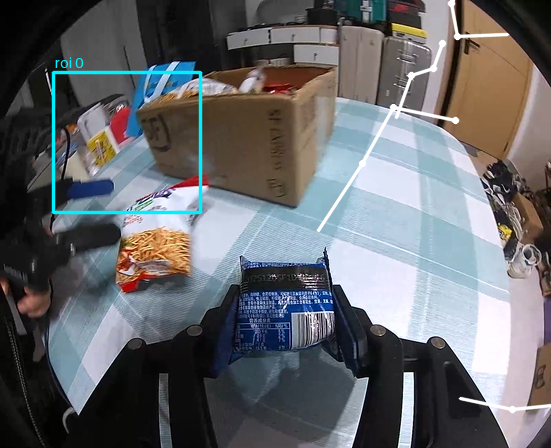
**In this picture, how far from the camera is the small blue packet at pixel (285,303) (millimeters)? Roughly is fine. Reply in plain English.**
In this image, the depth of the small blue packet at pixel (285,303) is roughly 96 mm.

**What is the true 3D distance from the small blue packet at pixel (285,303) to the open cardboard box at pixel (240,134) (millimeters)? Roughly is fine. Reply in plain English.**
The vector from the small blue packet at pixel (285,303) to the open cardboard box at pixel (240,134) has a length of 141 mm.

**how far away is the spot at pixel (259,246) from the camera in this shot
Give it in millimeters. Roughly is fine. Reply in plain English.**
The spot at pixel (259,246) appears at a camera distance of 186 mm.

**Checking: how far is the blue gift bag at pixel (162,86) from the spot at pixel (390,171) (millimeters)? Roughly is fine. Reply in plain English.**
The real-world distance between the blue gift bag at pixel (162,86) and the spot at pixel (390,171) is approximately 710 mm.

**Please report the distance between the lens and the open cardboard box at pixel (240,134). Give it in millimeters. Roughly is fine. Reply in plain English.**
The estimated depth of the open cardboard box at pixel (240,134) from the camera is 162 mm.

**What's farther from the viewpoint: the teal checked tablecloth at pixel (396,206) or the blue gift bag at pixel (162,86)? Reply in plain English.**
Out of the teal checked tablecloth at pixel (396,206) and the blue gift bag at pixel (162,86), the one further from the camera is the blue gift bag.

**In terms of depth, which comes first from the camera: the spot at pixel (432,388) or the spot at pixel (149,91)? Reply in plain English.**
Of the two, the spot at pixel (432,388) and the spot at pixel (149,91), the one nearest the camera is the spot at pixel (432,388).

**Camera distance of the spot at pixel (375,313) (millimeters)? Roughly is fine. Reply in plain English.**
The estimated depth of the spot at pixel (375,313) from the camera is 146 mm.

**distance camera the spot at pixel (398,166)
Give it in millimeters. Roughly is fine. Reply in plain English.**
The image puts the spot at pixel (398,166) at a depth of 258 mm.

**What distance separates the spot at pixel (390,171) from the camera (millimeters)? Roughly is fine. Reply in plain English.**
From the viewpoint of this photo, the spot at pixel (390,171) is 250 mm away.

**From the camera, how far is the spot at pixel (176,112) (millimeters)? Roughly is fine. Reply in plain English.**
The image puts the spot at pixel (176,112) at a depth of 163 mm.

